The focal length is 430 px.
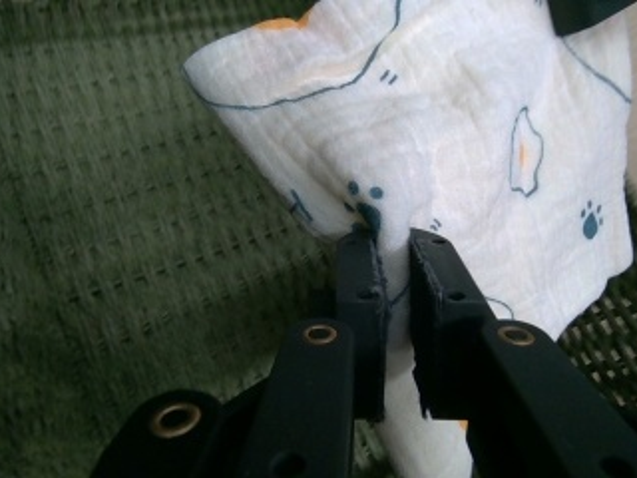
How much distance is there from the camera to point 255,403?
65 mm

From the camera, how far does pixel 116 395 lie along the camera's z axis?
0.700ft

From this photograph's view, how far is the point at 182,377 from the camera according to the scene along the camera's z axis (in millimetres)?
223

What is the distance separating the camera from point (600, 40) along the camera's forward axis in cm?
15.4

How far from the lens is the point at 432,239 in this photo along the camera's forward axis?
97mm

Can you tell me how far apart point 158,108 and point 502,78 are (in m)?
0.219

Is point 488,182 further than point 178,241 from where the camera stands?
No

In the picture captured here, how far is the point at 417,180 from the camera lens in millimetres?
98

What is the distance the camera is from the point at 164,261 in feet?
0.798

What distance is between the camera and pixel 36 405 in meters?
0.151

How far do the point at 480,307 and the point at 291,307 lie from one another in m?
0.182

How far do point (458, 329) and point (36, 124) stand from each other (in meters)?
0.269

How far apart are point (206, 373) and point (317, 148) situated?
0.169m

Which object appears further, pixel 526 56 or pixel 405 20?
pixel 526 56

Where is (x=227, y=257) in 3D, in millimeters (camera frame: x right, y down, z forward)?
(-51, 11, 252)

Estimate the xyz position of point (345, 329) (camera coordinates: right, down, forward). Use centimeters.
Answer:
(0.5, 1.5, 7.1)

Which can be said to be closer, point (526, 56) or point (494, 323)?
point (494, 323)

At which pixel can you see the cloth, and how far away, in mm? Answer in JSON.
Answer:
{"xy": [488, 150], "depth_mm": 126}
